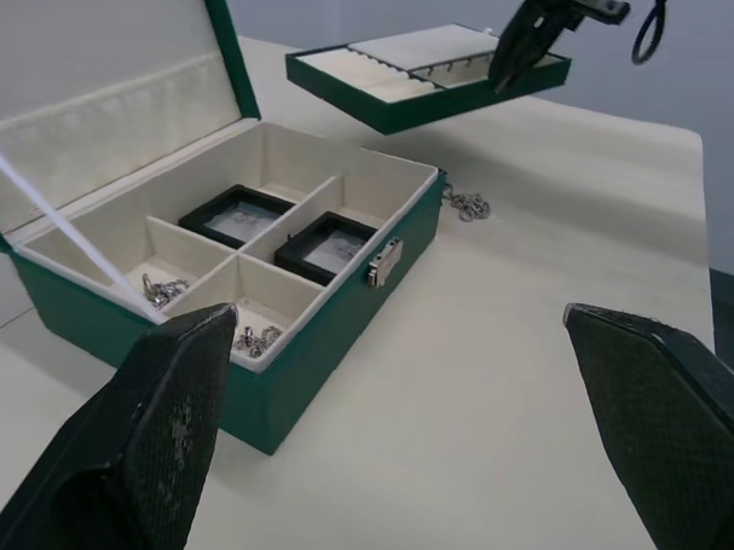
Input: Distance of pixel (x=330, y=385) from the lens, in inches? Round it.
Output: 10
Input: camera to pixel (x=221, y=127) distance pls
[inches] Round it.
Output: 17
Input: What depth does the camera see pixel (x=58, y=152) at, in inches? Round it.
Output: 12
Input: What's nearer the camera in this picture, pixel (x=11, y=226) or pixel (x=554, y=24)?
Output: pixel (x=11, y=226)
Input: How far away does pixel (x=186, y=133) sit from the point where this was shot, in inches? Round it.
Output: 16
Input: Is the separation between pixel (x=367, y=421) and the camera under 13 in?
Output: yes
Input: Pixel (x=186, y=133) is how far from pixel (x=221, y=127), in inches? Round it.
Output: 2
